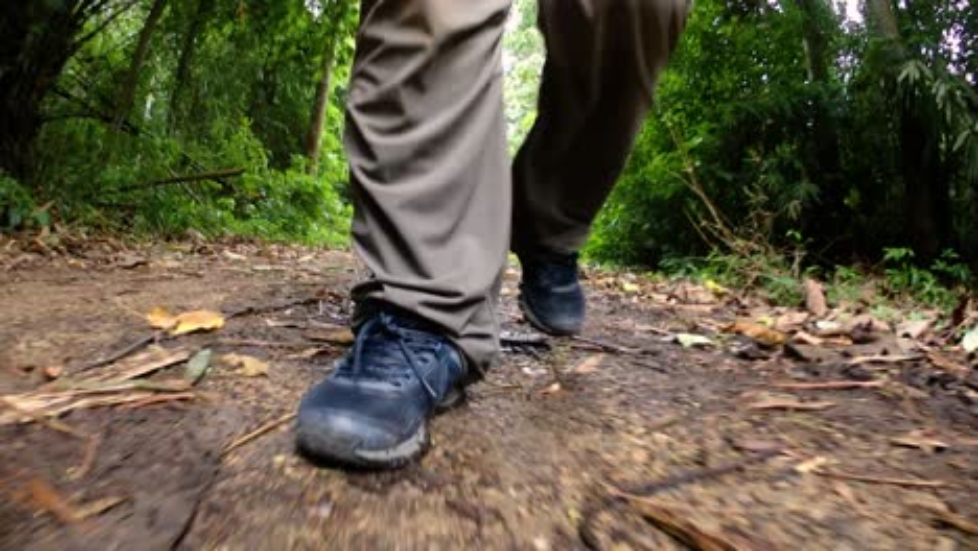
- What's the grasp width for the black hiking shoe seen at column 381, row 395?
A) 0.249 meters B) 0.108 meters C) 0.164 meters
- B
- depth from camera for the black hiking shoe seen at column 381, row 395
A) 0.298 meters B) 0.165 meters C) 0.976 meters D) 0.539 meters
- C
